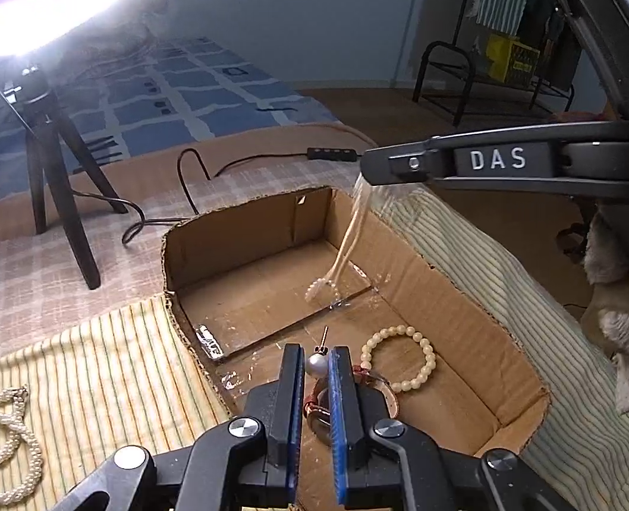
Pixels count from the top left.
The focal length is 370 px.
distance from camera to the open cardboard box at <455, 304>?
A) 143 millimetres B) 257 millimetres
B)
please estimate depth for the striped cloth at <103, 393>
A) 374 millimetres B) 636 millimetres C) 129 millimetres D) 220 millimetres
D)
Taking depth into account, what's the distance between the striped cloth at <103, 393> and the open cardboard box at <455, 304>?
A) 267 millimetres B) 559 millimetres
A)
Which of the tripod at <68, 211> and pixel <367, 444> is at the front, depth-wise?
A) the tripod at <68, 211> B) pixel <367, 444>
B)
Depth of pixel <312, 125> from the viewer?
A) 1168 millimetres B) 604 millimetres
B)
Which one is closer up, pixel <56, 457> or pixel <425, 239>?
A) pixel <425, 239> B) pixel <56, 457>
B)
From where the camera stands, is pixel <161, 167> or pixel <577, 343> closer?
A) pixel <161, 167> B) pixel <577, 343>
B)
